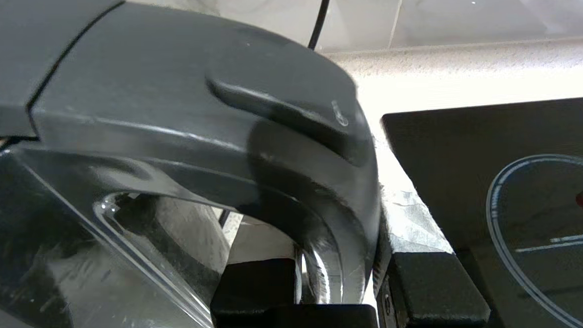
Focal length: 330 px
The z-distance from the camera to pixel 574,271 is 0.264 m.
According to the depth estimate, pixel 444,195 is 0.310 m from the camera.
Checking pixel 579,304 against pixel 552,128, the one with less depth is pixel 579,304.
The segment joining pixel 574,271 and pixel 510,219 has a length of 0.060 m.
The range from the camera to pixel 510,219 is 0.294 m.
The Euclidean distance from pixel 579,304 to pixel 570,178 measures 0.131 m.
